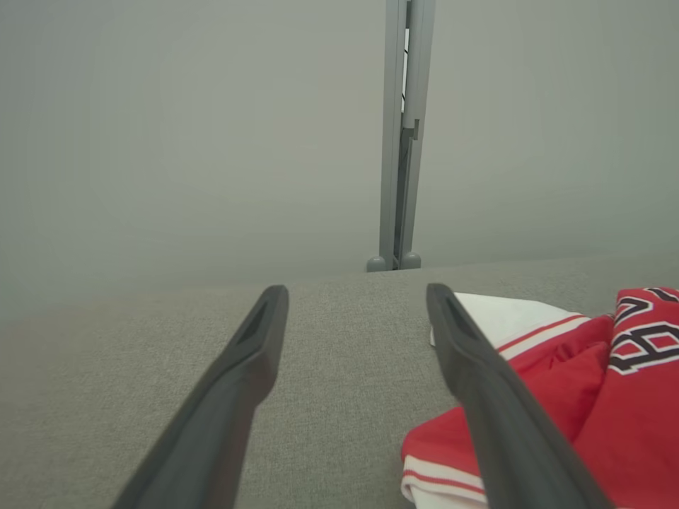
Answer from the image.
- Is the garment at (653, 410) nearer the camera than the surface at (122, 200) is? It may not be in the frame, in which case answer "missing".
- Yes.
